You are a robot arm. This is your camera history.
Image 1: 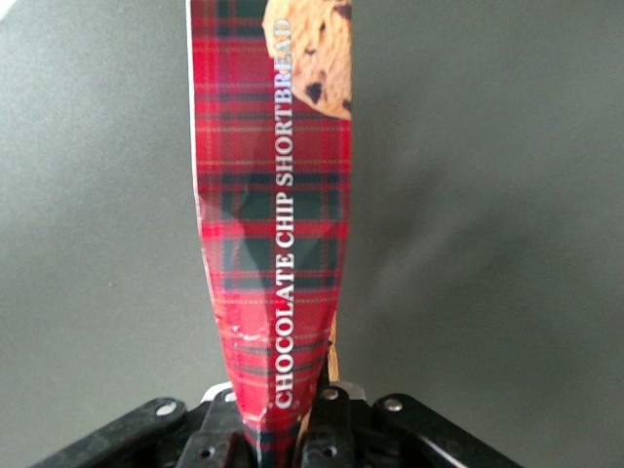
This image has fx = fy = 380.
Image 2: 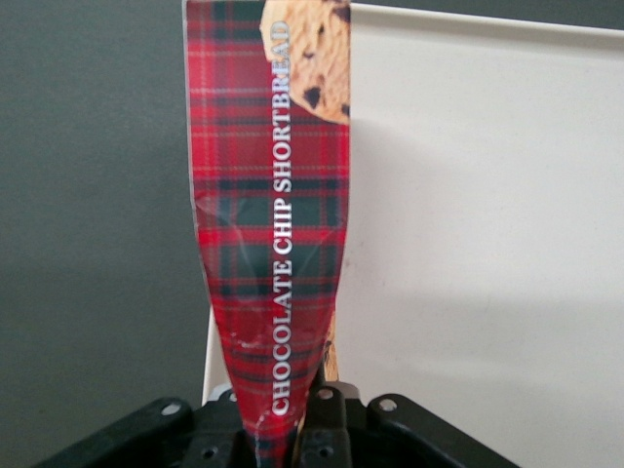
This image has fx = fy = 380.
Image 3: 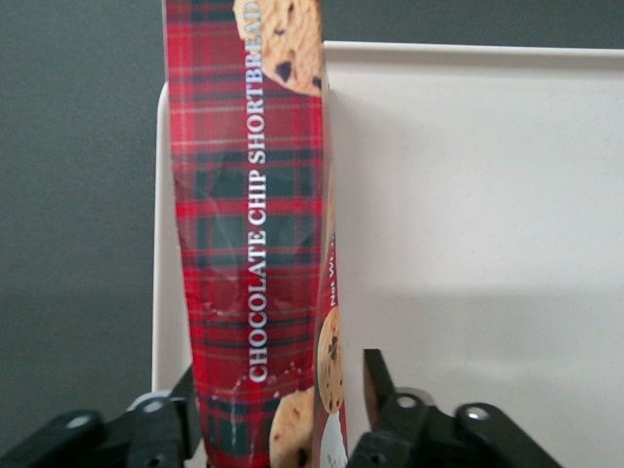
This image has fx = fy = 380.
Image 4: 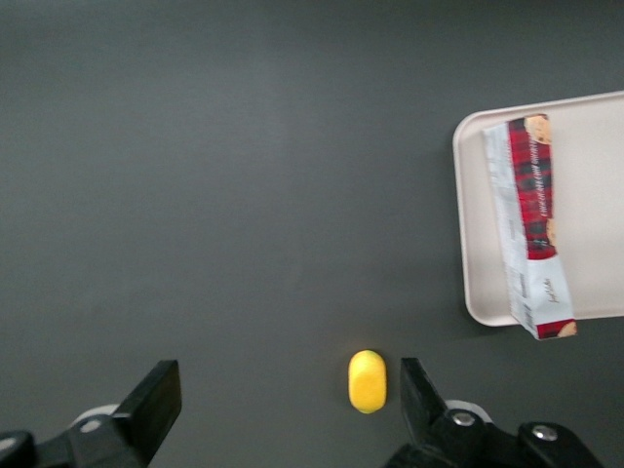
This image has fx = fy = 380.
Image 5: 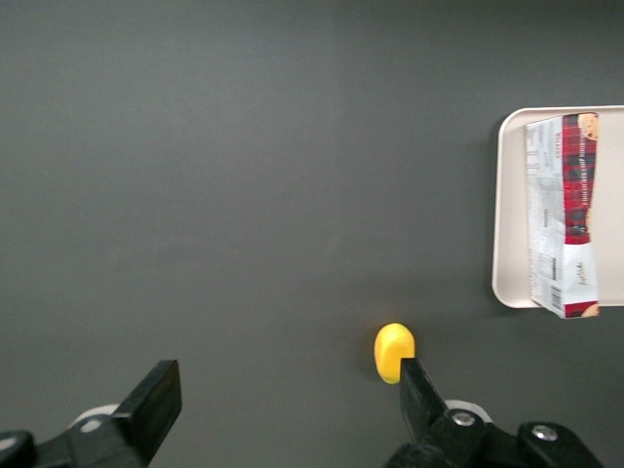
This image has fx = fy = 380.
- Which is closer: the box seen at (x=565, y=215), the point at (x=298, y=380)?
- the box seen at (x=565, y=215)
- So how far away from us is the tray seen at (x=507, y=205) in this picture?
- 50.4 cm
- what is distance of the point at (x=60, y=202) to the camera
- 50.8 cm
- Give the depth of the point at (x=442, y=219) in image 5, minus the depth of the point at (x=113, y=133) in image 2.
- 30.8 cm
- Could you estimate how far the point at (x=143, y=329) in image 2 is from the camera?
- 20.6 cm
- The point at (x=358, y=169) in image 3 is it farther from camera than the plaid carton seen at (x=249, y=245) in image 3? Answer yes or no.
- yes
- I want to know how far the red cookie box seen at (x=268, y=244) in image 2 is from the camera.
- 7.3 cm
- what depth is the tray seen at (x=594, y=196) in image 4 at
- 44.9 cm
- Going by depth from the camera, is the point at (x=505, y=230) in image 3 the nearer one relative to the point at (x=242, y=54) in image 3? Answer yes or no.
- no
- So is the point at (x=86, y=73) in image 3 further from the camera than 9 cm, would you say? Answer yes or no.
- yes
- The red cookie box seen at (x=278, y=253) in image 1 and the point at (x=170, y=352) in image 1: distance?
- 14.6 cm
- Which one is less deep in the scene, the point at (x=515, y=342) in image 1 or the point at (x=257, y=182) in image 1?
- the point at (x=257, y=182) in image 1
